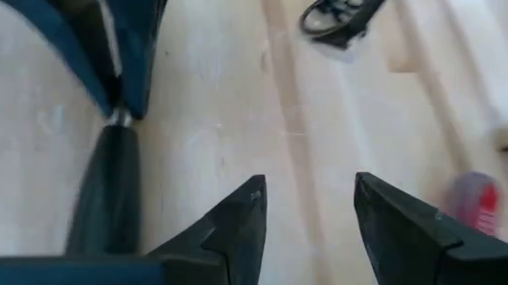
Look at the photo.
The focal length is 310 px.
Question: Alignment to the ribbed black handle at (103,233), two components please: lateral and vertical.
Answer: Approximately 7.7 centimetres to the left and 2.1 centimetres down.

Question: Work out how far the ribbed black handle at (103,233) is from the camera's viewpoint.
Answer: About 11.8 centimetres.

